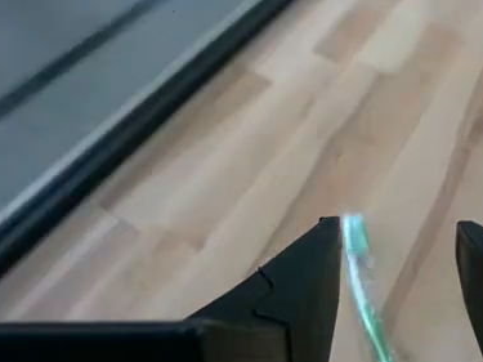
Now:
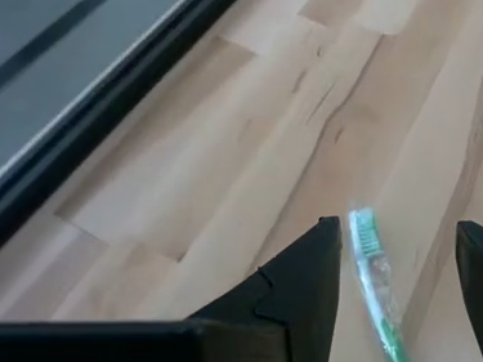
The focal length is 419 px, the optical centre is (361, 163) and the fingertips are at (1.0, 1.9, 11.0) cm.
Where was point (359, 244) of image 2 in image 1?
[350, 242]
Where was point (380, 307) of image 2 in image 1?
[364, 295]
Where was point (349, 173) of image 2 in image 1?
[347, 184]
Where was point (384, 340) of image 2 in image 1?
[366, 321]
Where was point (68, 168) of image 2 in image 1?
[112, 167]
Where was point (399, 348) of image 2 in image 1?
[378, 329]
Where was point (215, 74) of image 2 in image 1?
[237, 97]
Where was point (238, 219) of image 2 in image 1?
[251, 218]
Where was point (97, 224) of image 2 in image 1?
[132, 215]
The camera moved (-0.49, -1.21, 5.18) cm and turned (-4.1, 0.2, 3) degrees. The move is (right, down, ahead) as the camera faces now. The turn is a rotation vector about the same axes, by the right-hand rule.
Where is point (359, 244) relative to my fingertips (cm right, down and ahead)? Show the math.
In image 1: (350, 242)
Lens distortion: small
Corrected for the turn = (350, 242) rotated by (4.1, -0.2, -3) degrees = (352, 212)
Parallax in y = 212 − 244 = -32 px
Pixels from centre = 212 − 163 = 49 px
Depth = (focal length × move down − pixels from centre × move ahead) ÷ parallax = (419 × (-1.21) − 49 × 5.18) ÷ (-32) = (-506.99 − 253.82) ÷ (-32) = -760.81 ÷ (-32) = 23.8 cm
Right of the camera = (x − centre x) × depth ÷ focal length = (359 − 361) × 23.8 ÷ 419 = -0.1 cm
Down from the camera = (y − centre y) × depth ÷ focal length = (244 − 163) × 23.8 ÷ 419 = 4.6 cm
Offset = (right, down, depth) − fingertips = (-0.1, 4.6, 23.8) − (1.0, 1.9, 11.0) = (-1.1, 2.7, 12.8) cm
If I closed now, would that point be between the fingertips? no
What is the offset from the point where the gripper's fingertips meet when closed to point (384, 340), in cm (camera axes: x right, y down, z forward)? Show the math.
In image 1: (366, 321)
Lens distortion: small
Corrected for the turn = (366, 321) rotated by (4.1, -0.2, -3) degrees = (372, 287)
Parallax in y = 287 − 340 = -53 px
Pixels from centre = 287 − 163 = 124 px
Depth = (focal length × move down − pixels from centre × move ahead) ÷ parallax = (419 × (-1.21) − 124 × 5.18) ÷ (-53) = (-506.99 − 642.32) ÷ (-53) = -1149.31 ÷ (-53) = 21.7 cm
Right of the camera = (x − centre x) × depth ÷ focal length = (384 − 361) × 21.7 ÷ 419 = 1.2 cm
Down from the camera = (y − centre y) × depth ÷ focal length = (340 − 163) × 21.7 ÷ 419 = 9.2 cm
Offset = (right, down, depth) − fingertips = (1.2, 9.2, 21.7) − (1.0, 1.9, 11.0) = (0.2, 7.3, 10.7) cm
If I closed now, would that point be between the fingertips? no
